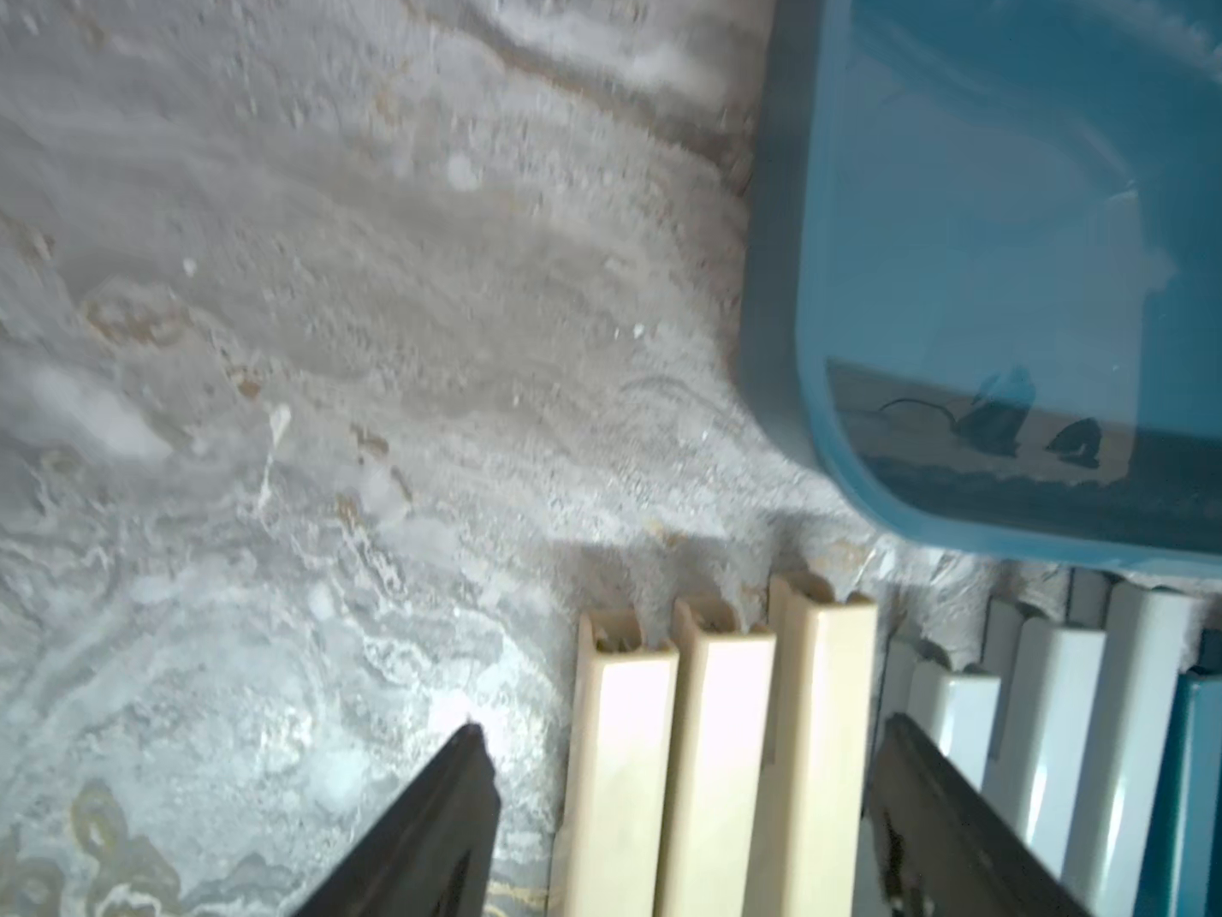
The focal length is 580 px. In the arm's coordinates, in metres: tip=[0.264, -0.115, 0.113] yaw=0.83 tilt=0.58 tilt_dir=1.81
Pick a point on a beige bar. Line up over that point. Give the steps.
Beige bar: pixel (606, 850)
Spot straight below the gripper: (581, 574)
Offset right in the image ≈ 0.003 m
Offset up in the image ≈ -0.067 m
Image right, in the arm's axes = (cos(yaw), sin(yaw)) = (cos(0.83), sin(0.83)) = (0.675, 0.738)
Image up, in the arm's axes = (-sin(yaw), cos(yaw)) = (-0.738, 0.675)
Move = offset right · image right + offset up · image up = 0.003 · (0.675, 0.738) + (-0.067) · (-0.738, 0.675) = (0.051, -0.043) m
Goal = tip + move = (0.264, -0.115) + (0.051, -0.043) = (0.315, -0.158) m
Length of the move = √(0.051² + (-0.043)²) = 0.067 m
Already lined up (within 0.02 m)? 0.067 ≥ 0.02, so no
